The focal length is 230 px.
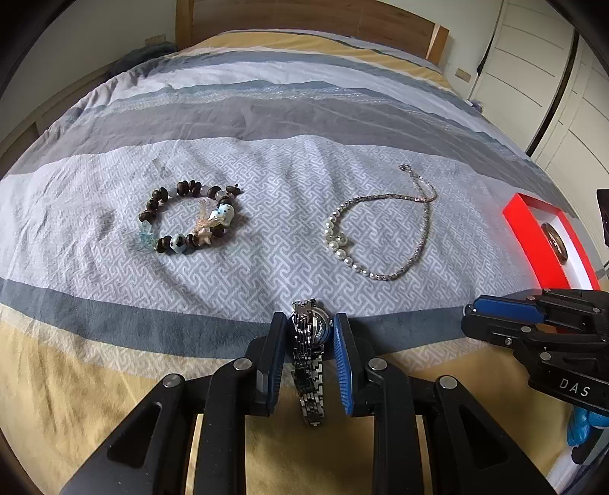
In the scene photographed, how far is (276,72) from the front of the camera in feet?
1.299

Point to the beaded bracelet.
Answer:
(190, 219)

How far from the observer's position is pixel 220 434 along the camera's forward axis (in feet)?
0.152

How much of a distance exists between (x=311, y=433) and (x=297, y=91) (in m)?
0.422

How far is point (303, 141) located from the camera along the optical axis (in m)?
0.204

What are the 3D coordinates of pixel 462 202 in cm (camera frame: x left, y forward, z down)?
(-15.3, 19.5, -5.7)

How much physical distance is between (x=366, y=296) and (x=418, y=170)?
165 millimetres

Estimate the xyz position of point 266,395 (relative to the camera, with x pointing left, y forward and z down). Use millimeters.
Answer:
(15, 69, 46)

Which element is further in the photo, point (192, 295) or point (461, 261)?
point (461, 261)

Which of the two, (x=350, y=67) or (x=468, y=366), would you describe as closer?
(x=468, y=366)

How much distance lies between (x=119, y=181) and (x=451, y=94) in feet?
4.515

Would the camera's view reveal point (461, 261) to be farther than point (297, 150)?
No

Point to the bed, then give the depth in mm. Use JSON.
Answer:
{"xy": [304, 126], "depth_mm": 232}

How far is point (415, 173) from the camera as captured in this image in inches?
8.22

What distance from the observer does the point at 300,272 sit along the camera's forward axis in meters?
0.128

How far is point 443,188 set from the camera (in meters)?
0.203

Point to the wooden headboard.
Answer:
(304,19)

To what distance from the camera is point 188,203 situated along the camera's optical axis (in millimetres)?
143

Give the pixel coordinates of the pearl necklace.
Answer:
(380, 228)

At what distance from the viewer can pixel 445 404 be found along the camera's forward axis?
0.181 ft

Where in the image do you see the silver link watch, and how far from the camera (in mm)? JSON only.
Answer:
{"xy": [310, 361], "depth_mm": 104}

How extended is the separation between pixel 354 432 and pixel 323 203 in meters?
0.140
